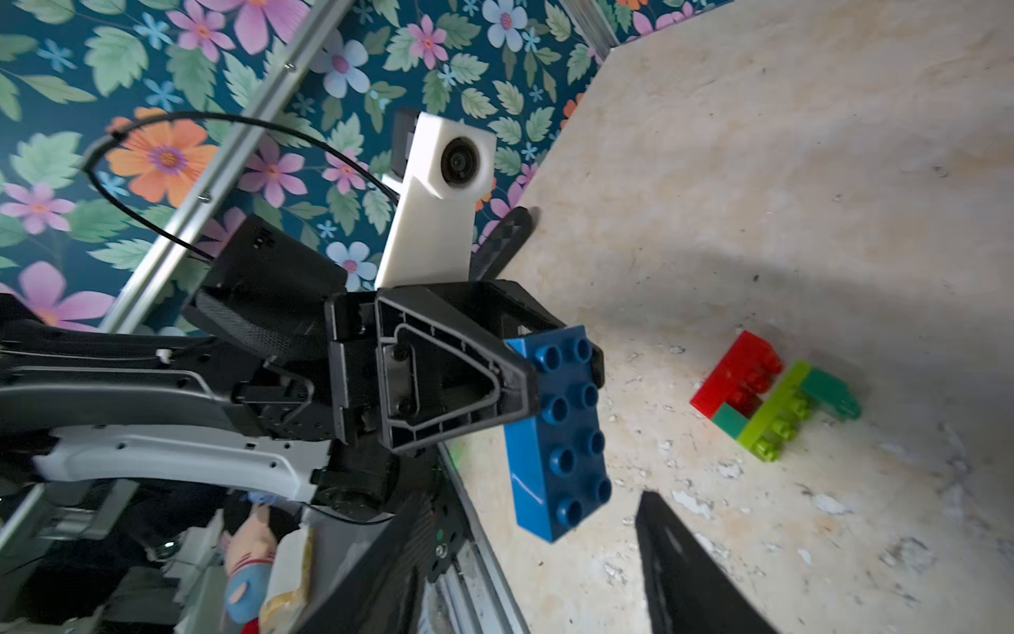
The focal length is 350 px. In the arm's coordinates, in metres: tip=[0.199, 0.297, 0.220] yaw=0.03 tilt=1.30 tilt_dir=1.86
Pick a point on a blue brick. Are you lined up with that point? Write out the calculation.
Blue brick: pixel (561, 485)
Where the gripper would land, going straight down: (586, 531)
Offset right in the picture: about -0.001 m
Offset up in the picture: about 0.011 m
Picture right, in the arm's axes = (cos(yaw), sin(yaw)) = (cos(0.03), sin(0.03)) = (1.000, 0.030)
Picture up, in the arm's axes = (-sin(yaw), cos(yaw)) = (-0.030, 1.000)
Move = offset right * picture right + offset up * picture up = -0.001 * (1.000, 0.030) + 0.011 * (-0.030, 1.000) = (-0.001, 0.011) m
Goal = tip + move = (0.199, 0.297) + (-0.001, 0.011) = (0.198, 0.308) m
Distance to move = sqrt((-0.001)^2 + 0.011^2) = 0.011 m
Lined up (within 0.02 m)? 0.011 < 0.02, so yes
